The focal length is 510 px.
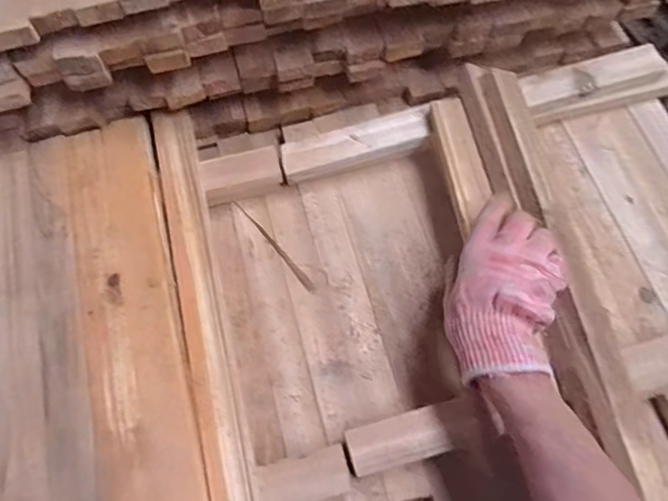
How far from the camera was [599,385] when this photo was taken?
0.439 metres

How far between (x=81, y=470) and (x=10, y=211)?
28.3 centimetres

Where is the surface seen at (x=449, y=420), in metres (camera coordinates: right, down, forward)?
(0.106, 0.158, 0.473)

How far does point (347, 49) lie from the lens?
1.973 ft

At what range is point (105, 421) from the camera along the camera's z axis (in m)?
0.427

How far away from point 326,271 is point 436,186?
0.558ft

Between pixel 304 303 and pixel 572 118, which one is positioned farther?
pixel 572 118

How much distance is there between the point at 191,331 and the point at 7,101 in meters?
0.298

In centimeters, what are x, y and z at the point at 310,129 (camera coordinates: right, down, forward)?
(-3.2, -15.4, 66.4)

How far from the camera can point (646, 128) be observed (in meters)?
0.665

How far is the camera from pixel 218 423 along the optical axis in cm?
44.4

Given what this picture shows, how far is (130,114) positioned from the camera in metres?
0.597

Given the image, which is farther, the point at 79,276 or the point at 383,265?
the point at 383,265

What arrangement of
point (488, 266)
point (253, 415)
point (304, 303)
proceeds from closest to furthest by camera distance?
1. point (488, 266)
2. point (253, 415)
3. point (304, 303)

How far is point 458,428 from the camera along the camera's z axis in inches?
18.42

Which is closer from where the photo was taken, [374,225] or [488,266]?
[488,266]

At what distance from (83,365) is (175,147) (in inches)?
10.45

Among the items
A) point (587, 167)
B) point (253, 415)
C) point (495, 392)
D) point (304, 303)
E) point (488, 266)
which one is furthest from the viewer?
point (587, 167)

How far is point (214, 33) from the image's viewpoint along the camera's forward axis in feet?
1.723

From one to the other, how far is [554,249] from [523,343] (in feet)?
0.340

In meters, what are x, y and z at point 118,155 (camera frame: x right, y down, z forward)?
(-0.239, -0.105, 0.555)

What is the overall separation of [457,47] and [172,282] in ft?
1.417

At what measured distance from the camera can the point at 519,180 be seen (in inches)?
20.93
